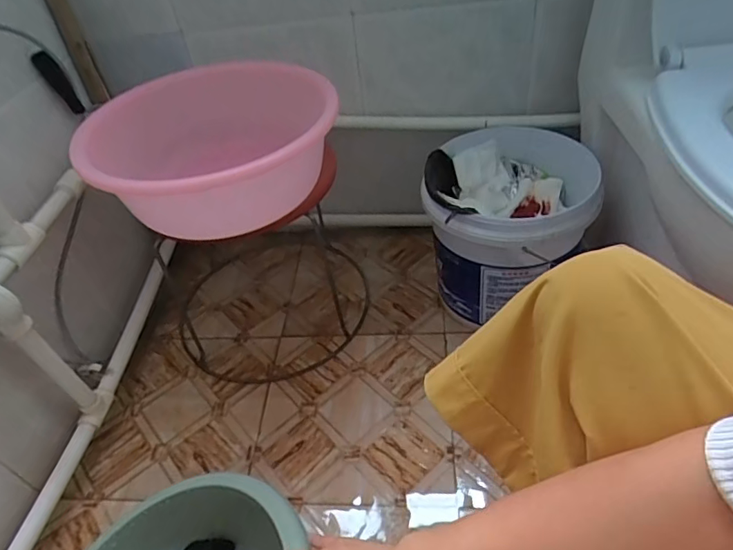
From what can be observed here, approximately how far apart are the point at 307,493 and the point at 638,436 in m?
0.495

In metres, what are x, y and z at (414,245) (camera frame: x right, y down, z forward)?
(0.100, -0.061, 1.032)

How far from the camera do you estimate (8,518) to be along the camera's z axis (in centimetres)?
66.3

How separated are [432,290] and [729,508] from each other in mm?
695

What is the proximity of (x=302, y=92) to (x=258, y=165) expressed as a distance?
22.2cm

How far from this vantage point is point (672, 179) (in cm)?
65.6

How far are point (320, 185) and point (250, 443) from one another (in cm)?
40.2

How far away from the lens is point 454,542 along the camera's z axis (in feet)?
1.134

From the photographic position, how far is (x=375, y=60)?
3.352ft

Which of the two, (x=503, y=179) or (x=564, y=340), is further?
(x=503, y=179)

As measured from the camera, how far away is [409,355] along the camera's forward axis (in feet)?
2.772

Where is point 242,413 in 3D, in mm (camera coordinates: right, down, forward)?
(-199, 223, 801)

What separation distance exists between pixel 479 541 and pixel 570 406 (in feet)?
0.369

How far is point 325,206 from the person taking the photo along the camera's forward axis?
3.312 ft

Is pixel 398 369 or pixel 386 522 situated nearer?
pixel 386 522

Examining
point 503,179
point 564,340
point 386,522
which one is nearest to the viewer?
point 564,340

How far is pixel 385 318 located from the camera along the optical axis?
918 millimetres

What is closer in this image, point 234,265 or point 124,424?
point 124,424

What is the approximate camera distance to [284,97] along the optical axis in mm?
744

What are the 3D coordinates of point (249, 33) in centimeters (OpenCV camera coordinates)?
(-20.4, -41.8, 86.4)

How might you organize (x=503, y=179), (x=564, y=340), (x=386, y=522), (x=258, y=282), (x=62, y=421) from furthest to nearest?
1. (x=258, y=282)
2. (x=503, y=179)
3. (x=62, y=421)
4. (x=386, y=522)
5. (x=564, y=340)

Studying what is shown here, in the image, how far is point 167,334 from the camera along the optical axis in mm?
937

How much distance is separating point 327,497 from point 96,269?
1.817 ft
